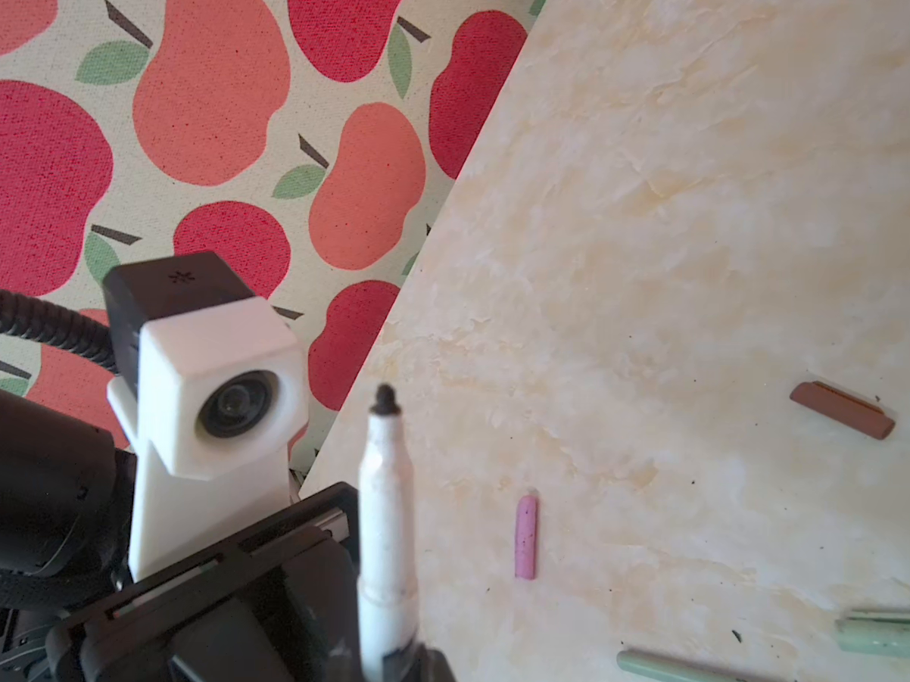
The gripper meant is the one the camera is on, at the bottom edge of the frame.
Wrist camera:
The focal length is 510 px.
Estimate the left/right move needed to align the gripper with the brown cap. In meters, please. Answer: Right: 0.241 m
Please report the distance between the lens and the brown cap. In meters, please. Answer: 0.262 m
